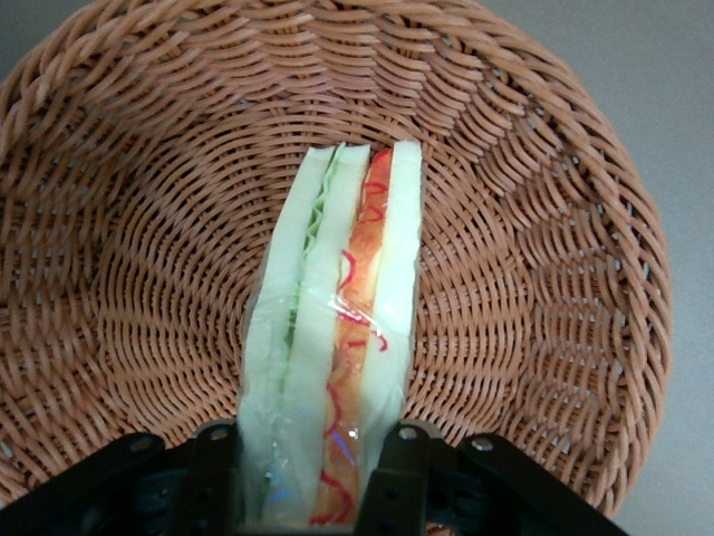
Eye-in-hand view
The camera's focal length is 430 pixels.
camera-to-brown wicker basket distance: 19.7 cm.
